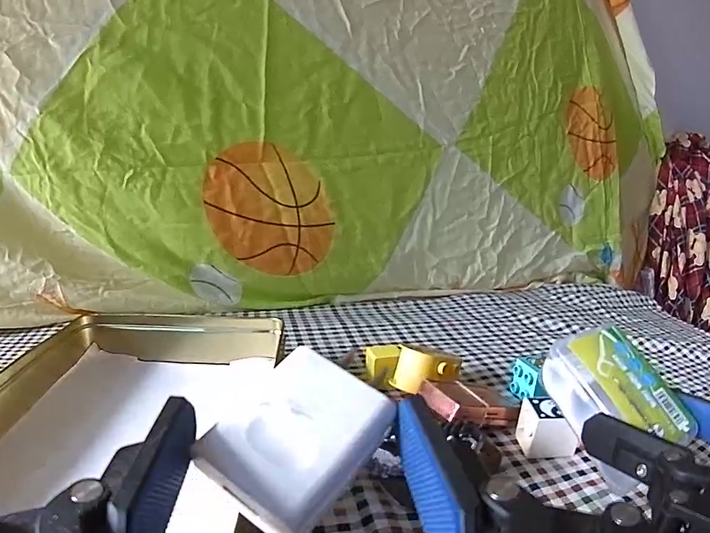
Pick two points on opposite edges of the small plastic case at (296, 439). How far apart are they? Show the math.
Physical size ≈ 3.4 cm
Edges: (251, 399), (349, 485)
Apparent size = √((349 - 251)² + (485 - 399)²) = 130 px
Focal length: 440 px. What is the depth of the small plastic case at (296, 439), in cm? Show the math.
Depth = focal length × physical size / apparent size = 440 × 3.4 / 130 = 11.5 cm
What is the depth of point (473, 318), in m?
0.504
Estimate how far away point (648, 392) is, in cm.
14.3
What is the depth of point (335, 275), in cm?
53.9
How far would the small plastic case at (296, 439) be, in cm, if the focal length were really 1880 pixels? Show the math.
Depth = focal length × physical size / apparent size = 1880 × 3.4 / 130 = 49.2 cm
